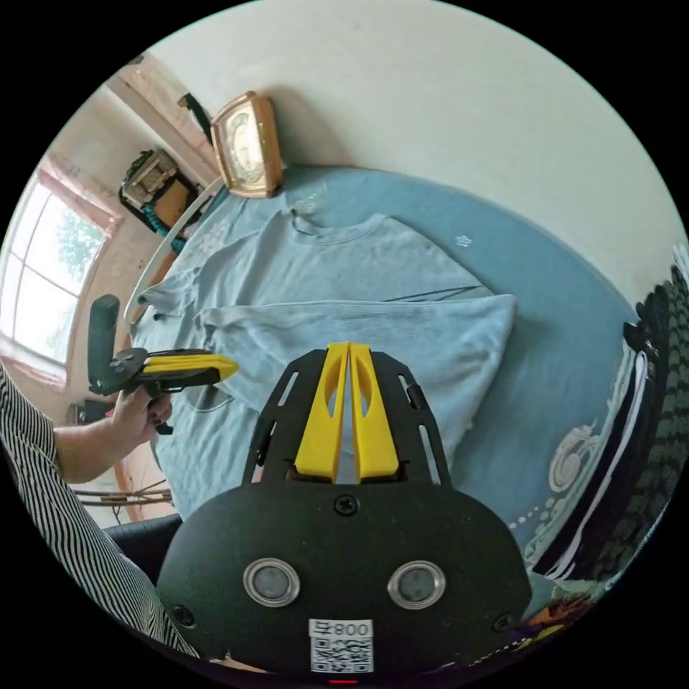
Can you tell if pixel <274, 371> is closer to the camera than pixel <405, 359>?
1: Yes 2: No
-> 2
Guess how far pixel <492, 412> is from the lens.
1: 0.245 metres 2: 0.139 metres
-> 1
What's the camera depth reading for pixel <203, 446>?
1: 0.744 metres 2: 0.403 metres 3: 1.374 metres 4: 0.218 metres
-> 2
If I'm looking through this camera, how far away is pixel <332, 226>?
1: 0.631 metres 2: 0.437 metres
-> 2
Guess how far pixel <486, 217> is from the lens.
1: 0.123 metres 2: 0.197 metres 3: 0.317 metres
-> 3
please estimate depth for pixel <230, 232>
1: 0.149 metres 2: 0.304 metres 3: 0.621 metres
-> 3
